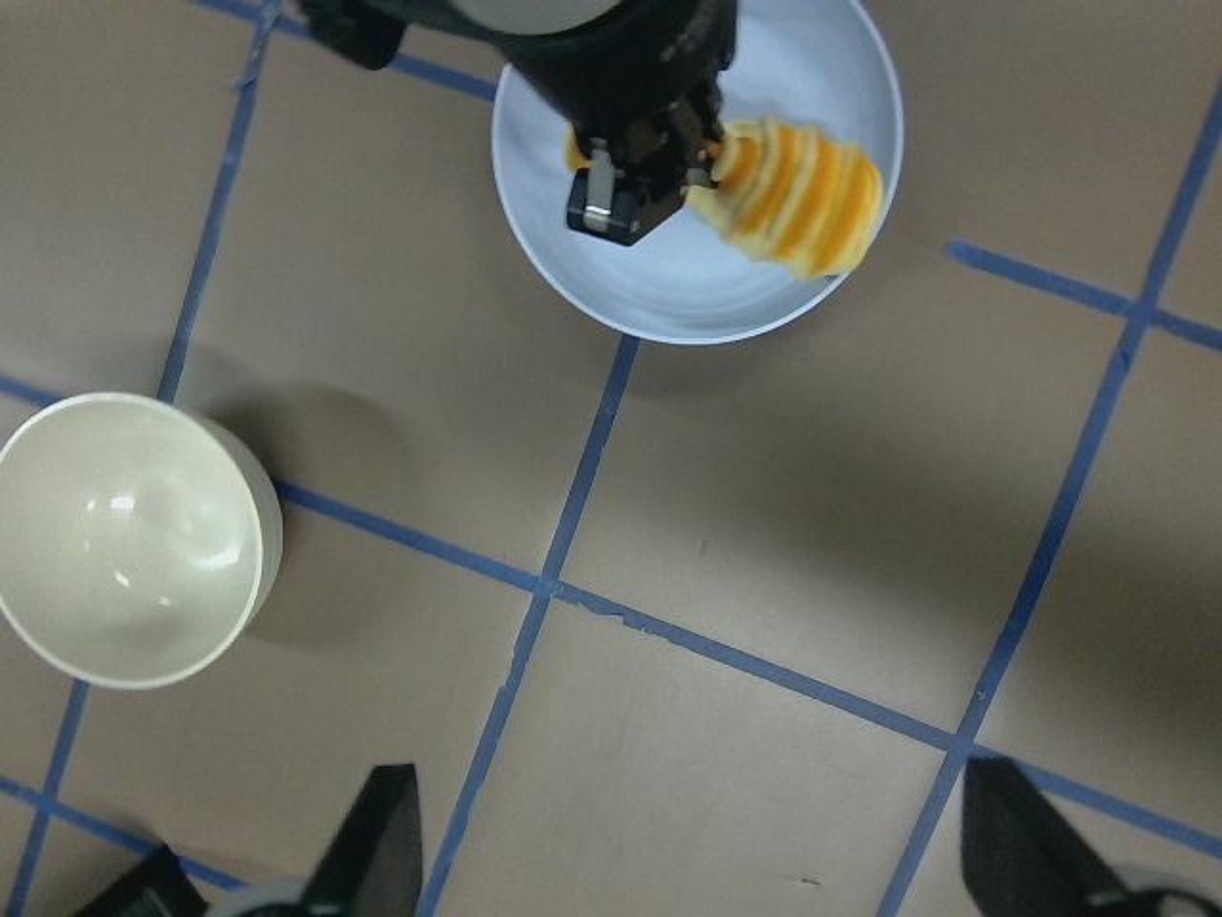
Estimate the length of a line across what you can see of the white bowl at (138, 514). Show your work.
Physical size ~ 14.6 cm
Opposite edges: (141, 398), (141, 686)
Apparent size = 686 - 398 = 288 px
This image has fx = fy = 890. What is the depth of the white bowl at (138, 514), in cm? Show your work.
Depth = focal length * physical size / apparent size = 890 * 14.6 / 288 = 45.1 cm
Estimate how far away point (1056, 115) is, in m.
0.44
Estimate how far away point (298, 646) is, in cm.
50.7
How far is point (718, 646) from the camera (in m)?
0.48
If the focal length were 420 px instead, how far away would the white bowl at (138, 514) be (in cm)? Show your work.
Depth = focal length * physical size / apparent size = 420 * 14.6 / 288 = 21.3 cm
